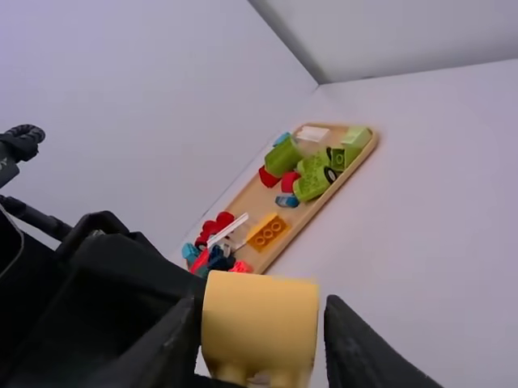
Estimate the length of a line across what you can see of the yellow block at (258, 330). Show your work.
Physical size: about 3.1 cm
Endpoints: (201, 327), (316, 335)
Apparent size = sqrt((316 - 201)^2 + (335 - 327)^2) = 115 px
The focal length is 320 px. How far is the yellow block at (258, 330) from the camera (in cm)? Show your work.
Distance from the camera = focal length * physical size / apparent size = 320 * 3.1 / 115 = 8.6 cm
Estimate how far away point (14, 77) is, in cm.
60.3
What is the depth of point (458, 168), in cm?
31.3
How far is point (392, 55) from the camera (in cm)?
54.8
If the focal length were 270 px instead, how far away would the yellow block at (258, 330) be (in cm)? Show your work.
Distance from the camera = focal length * physical size / apparent size = 270 * 3.1 / 115 = 7.3 cm
